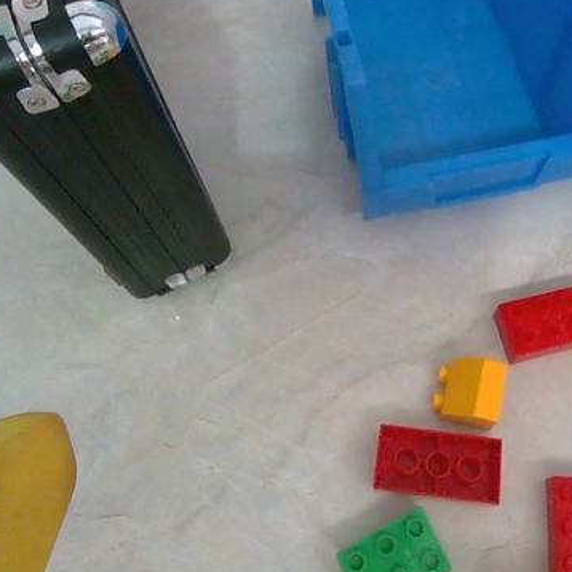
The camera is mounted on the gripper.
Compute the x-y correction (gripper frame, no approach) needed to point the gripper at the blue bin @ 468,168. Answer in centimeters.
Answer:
Move the gripper 5.2 centimeters to the right and 6.6 centimeters down.
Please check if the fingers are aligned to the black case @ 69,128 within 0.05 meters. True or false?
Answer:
False.
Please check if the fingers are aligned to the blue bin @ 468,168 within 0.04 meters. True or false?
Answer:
False.
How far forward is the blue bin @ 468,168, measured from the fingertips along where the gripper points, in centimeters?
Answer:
Close to 26.9 centimeters.
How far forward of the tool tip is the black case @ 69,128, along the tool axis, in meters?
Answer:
That'd be 0.153 meters.
